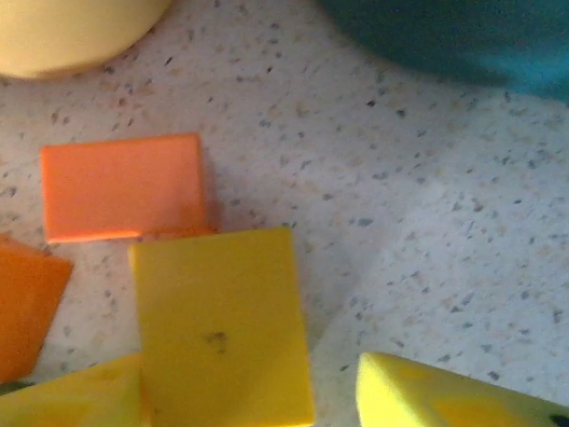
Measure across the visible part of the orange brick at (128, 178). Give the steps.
Physical size ≈ 1.9 cm
Opposite edges: (126, 139), (133, 238)
Size in pixels = √((133 - 126)² + (238 - 139)²) = 99 px
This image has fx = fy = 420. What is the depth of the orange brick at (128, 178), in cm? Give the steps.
Distance = focal length · physical size / size in pixels = 420 · 1.9 / 99 = 8.1 cm
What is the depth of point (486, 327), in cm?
11.1
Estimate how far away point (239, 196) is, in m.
0.113
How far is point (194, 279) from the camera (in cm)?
8.1
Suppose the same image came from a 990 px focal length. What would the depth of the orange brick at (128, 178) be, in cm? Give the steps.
Distance = focal length · physical size / size in pixels = 990 · 1.9 / 99 = 19.0 cm
